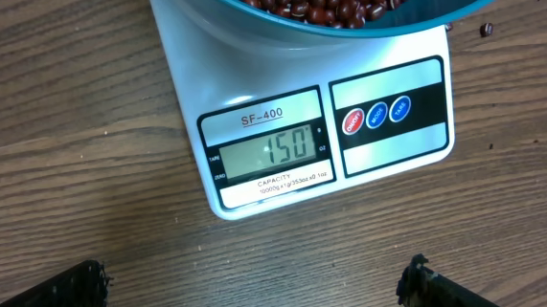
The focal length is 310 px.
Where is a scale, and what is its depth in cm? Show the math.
Location: (312, 120)
Opposite edges: (182, 111), (446, 36)
Span in pixels = sqrt((446 - 182)**2 + (111 - 36)**2) = 274 px
Real span ~ 15.4 cm
Depth = focal length * real span / span in pixels = 310 * 15.4 / 274 = 17.4 cm
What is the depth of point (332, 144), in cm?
17.9
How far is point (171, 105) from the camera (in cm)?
18.3
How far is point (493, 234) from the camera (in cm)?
21.7
